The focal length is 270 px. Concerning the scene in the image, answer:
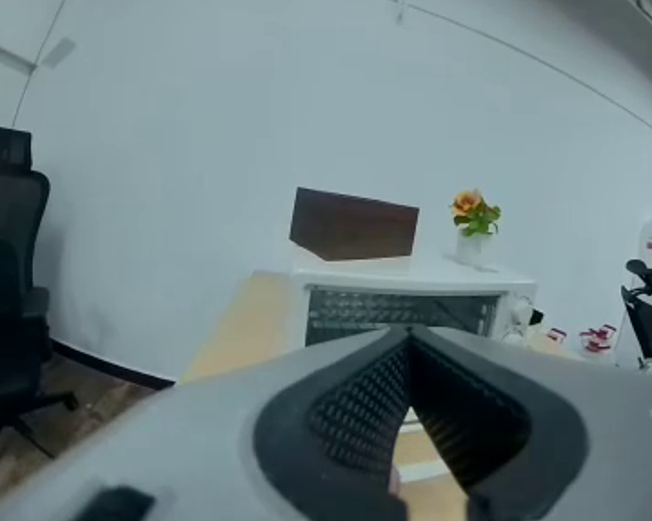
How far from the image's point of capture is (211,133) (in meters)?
1.111

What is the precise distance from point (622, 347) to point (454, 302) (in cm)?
239.5

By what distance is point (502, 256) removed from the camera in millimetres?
1270

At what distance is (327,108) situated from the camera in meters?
1.087

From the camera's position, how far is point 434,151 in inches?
44.58

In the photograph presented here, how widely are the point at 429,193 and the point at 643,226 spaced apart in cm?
202.7

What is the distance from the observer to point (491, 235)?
0.451 metres

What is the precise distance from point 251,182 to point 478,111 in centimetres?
114.7

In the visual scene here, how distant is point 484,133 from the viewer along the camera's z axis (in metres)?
1.108

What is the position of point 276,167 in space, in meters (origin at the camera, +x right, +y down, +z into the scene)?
(-0.221, -0.385, 1.148)

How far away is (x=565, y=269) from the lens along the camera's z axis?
51.62 inches

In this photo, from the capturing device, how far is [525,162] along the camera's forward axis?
1143mm

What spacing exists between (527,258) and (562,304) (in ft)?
1.601

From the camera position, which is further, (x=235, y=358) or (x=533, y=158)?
(x=533, y=158)

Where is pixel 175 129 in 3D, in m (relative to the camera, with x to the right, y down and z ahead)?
(-0.693, -0.533, 1.106)

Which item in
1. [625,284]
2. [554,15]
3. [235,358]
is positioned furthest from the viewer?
[625,284]

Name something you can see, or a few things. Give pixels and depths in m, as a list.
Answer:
- oven (405,307): 0.659 m

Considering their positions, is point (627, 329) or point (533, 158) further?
point (627, 329)
